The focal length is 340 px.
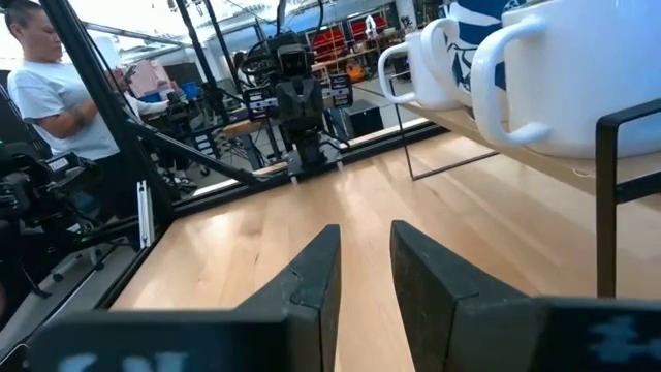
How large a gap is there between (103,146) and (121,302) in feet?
4.817

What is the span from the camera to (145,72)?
3481 millimetres

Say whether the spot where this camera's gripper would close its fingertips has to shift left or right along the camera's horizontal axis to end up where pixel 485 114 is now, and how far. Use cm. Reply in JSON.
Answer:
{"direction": "right", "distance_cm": 7.5}

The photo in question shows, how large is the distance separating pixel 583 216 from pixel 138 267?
2.208ft

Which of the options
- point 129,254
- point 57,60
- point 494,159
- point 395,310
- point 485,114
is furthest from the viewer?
point 57,60

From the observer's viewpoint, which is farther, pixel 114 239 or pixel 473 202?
pixel 114 239

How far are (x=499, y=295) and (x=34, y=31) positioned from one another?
7.281 feet

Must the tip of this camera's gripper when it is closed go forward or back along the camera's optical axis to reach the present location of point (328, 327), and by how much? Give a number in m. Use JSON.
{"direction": "back", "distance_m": 0.036}

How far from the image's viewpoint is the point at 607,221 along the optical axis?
0.174 meters

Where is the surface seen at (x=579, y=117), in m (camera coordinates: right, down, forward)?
(0.132, -0.036, 0.176)

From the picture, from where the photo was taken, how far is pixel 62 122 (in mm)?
1574

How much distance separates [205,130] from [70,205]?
96.24 inches

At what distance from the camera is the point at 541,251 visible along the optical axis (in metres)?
0.342

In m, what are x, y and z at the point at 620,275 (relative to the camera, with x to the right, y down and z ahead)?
(0.252, 0.077, 0.289)

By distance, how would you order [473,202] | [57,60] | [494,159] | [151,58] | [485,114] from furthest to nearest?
[151,58] → [57,60] → [494,159] → [473,202] → [485,114]

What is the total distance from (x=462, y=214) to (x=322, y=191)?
0.288 m

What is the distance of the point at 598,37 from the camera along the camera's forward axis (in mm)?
161

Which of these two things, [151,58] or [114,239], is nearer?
[114,239]

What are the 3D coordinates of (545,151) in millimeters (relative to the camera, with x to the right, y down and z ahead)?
(130, -21, 202)

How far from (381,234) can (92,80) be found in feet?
2.042

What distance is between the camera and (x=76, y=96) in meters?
1.599

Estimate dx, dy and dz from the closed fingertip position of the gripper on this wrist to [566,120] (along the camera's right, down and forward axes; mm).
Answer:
(116, -54, 70)

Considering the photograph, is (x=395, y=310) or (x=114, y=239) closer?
(x=395, y=310)

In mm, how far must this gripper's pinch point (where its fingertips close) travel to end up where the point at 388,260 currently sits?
308

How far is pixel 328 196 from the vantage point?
632 millimetres

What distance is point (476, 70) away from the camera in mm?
180

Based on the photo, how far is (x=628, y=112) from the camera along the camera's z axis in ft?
0.512
